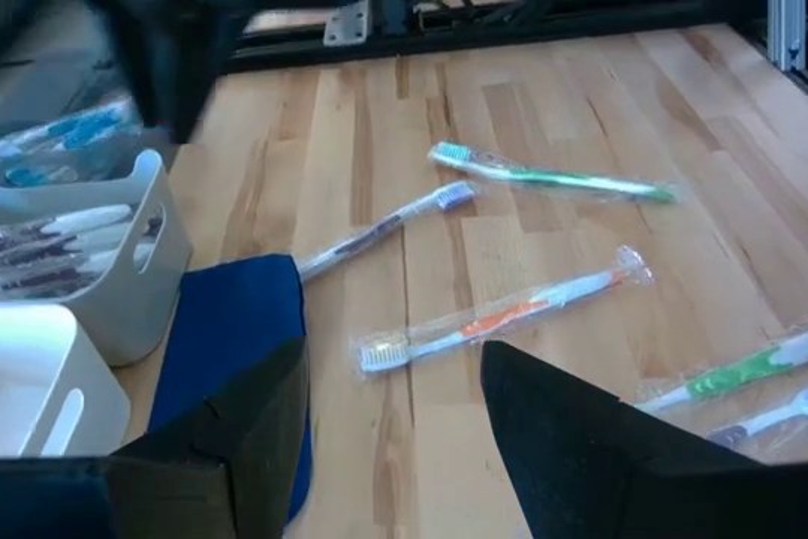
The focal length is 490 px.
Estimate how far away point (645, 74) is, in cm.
47.8
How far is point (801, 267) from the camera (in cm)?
30.9
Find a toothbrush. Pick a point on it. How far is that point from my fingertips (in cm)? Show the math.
Where the fingertips would meet: at (396, 358), depth ≈ 11.0 cm
Toothbrush: at (455, 156), depth ≈ 41.6 cm
Forward = object depth − fingertip depth = 41.6 − 11.0 = 30.6 cm
Right of the fingertips ≈ 8.0 cm
Down from the fingertips ≈ -12.0 cm
Distance = √(forward² + right² + down²) = √(30.6² + 8.0² + (-12.0)²) = 33.8 cm
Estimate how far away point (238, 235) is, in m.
0.396
